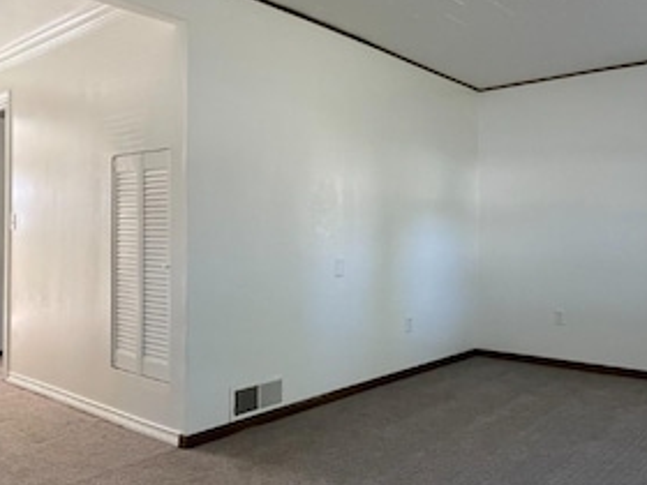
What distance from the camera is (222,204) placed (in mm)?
3842

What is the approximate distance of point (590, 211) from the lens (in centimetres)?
532

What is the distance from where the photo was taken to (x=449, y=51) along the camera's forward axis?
496 centimetres

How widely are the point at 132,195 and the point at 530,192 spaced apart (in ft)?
11.6

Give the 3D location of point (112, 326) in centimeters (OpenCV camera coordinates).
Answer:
(-131, 54, 423)

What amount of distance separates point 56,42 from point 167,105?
149cm

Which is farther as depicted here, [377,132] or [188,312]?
[377,132]

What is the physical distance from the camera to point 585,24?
13.6ft

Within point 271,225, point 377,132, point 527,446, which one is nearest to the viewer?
point 527,446

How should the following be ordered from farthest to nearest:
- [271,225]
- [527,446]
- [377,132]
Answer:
[377,132]
[271,225]
[527,446]

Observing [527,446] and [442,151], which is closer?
[527,446]

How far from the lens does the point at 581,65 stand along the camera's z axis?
5.18 m

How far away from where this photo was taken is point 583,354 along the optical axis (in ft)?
17.6

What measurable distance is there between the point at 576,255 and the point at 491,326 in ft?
3.69

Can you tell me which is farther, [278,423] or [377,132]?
[377,132]

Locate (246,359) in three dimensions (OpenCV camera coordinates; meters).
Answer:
(-0.44, 0.72, 3.97)

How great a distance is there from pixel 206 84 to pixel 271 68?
544 mm

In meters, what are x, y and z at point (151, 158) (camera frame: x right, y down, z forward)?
(-0.99, -0.50, 3.93)

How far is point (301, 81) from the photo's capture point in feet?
14.2

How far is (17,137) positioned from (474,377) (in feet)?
13.5

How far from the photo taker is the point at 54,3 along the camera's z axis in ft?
13.6

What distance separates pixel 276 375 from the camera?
4151mm

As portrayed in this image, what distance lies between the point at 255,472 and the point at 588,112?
4105mm
